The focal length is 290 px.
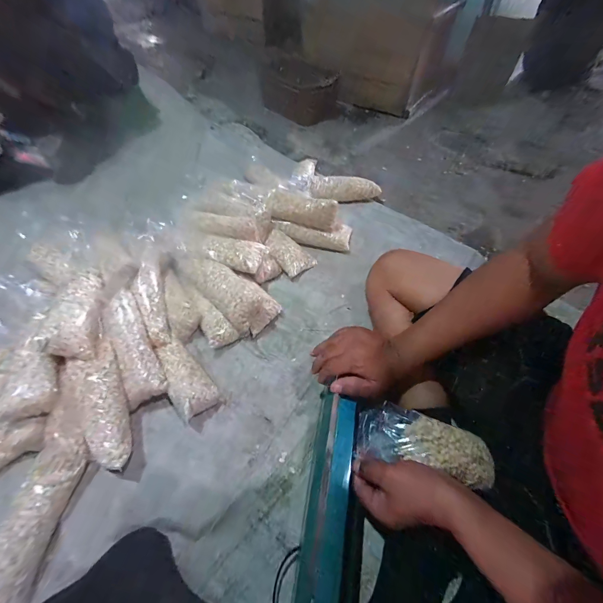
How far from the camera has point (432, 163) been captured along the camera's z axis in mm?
1069

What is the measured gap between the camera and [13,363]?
0.489 meters

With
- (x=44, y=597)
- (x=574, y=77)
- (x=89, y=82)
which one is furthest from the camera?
(x=574, y=77)

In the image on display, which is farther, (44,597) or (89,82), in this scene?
(89,82)

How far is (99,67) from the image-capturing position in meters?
1.058

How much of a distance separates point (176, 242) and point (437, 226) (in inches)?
28.71

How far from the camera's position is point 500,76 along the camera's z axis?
1330mm

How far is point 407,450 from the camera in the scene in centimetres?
41.8

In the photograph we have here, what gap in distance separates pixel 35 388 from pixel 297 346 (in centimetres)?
45.9

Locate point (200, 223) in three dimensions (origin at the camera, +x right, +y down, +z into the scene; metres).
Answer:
(-0.249, -0.192, 0.719)

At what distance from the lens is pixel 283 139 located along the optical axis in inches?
44.88

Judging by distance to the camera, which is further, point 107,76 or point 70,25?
point 107,76

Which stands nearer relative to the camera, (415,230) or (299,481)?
(299,481)

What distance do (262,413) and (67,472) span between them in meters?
0.322

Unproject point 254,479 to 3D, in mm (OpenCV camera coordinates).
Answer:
(-80, 303, 496)

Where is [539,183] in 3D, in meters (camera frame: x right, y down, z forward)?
(0.822, -0.407, 1.006)

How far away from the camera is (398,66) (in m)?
1.280

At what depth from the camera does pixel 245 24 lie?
5.798 feet

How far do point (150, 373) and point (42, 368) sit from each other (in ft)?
0.569

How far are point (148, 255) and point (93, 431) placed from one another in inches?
14.48

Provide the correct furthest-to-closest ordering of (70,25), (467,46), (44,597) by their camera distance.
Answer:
(467,46) > (70,25) > (44,597)

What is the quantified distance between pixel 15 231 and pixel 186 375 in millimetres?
838

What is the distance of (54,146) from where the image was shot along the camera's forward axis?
3.634ft
